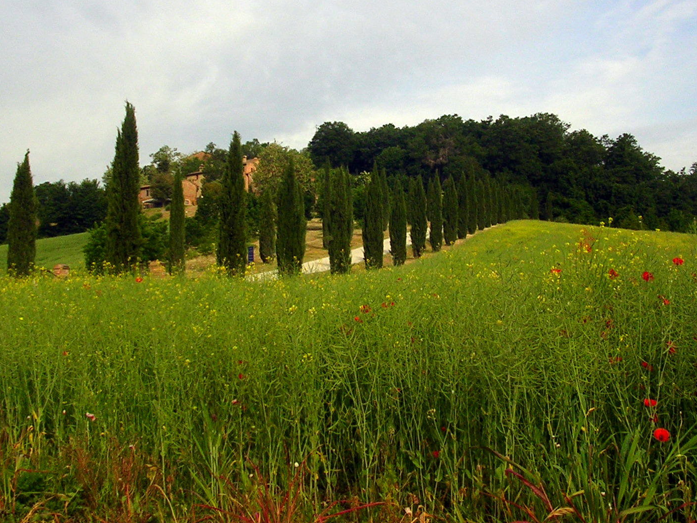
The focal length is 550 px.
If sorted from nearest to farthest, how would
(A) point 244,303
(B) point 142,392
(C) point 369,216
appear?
(B) point 142,392
(A) point 244,303
(C) point 369,216

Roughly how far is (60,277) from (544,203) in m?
65.4

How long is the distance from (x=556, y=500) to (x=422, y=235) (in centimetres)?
3055

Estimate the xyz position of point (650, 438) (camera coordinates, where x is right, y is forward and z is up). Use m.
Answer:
(1.33, 2.46, -0.78)

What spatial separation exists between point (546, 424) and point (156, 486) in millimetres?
1869

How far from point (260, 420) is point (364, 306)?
4.07ft

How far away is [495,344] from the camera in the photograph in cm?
281

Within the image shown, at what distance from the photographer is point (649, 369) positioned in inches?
108

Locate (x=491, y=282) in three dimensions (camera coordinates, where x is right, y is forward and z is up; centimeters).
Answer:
(121, 469, -18)

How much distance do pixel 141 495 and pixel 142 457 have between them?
0.23m

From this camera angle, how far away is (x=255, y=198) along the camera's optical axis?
44.4 m

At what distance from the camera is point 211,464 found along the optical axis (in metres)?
2.62

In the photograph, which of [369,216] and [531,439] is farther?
[369,216]

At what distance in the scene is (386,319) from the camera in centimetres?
372

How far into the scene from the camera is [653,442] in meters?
2.65

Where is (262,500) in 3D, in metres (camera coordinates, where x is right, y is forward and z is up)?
(-0.38, 2.43, -1.05)

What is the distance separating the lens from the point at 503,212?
51.3 metres

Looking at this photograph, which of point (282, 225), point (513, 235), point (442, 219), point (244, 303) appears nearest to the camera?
point (244, 303)

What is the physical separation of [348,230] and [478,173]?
48961 millimetres

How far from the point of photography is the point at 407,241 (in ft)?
140

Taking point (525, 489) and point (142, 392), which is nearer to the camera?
point (525, 489)

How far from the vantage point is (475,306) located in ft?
11.6
